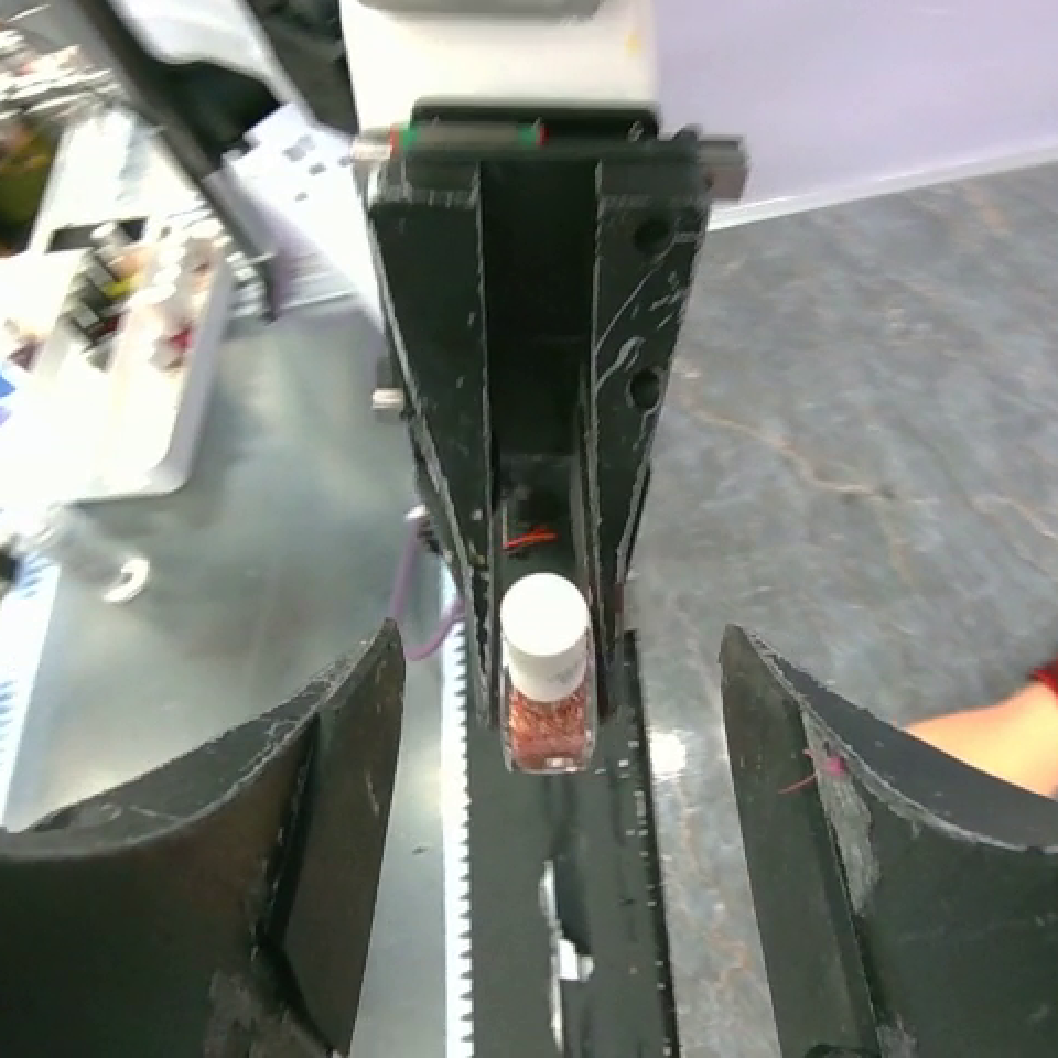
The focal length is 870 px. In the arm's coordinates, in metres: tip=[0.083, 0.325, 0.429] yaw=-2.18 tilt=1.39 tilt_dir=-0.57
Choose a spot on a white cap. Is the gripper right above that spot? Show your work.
White cap: pixel (543, 607)
Going straight down, the gripper lands at: (569, 660)
Gap right in the picture ≈ -0.005 m
Gap up in the picture ≈ 0.010 m
Picture right, in the arm's axes = (cos(yaw), sin(yaw)) = (cos(-2.18), sin(-2.18)) = (-0.572, -0.820)
Picture up, in the arm's axes = (-sin(yaw), cos(yaw)) = (0.820, -0.572)
Move = gap right · picture right + gap up · picture up = -0.005 · (-0.572, -0.820) + 0.010 · (0.820, -0.572) = (0.011, -0.002) m
Goal = tip + move = (0.083, 0.325) + (0.011, -0.002) = (0.094, 0.323) m
Length of the move = √(0.011² + (-0.002)²) = 0.011 m
Lined up (within 0.02 m)? 0.011 < 0.02, so yes
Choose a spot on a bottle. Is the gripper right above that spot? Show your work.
Bottle: pixel (547, 704)
Going straight down, the gripper lands at: (569, 660)
Gap right in the picture ≈ -0.010 m
Gap up in the picture ≈ 0.002 m
Picture right, in the arm's axes = (cos(yaw), sin(yaw)) = (cos(-2.18), sin(-2.18)) = (-0.572, -0.820)
Picture up, in the arm's axes = (-sin(yaw), cos(yaw)) = (0.820, -0.572)
Move = gap right · picture right + gap up · picture up = -0.010 · (-0.572, -0.820) + 0.002 · (0.820, -0.572) = (0.007, 0.007) m
Goal = tip + move = (0.083, 0.325) + (0.007, 0.007) = (0.090, 0.332) m
Length of the move = √(0.007² + 0.007²) = 0.010 m
Lined up (within 0.02 m)? 0.010 < 0.02, so yes
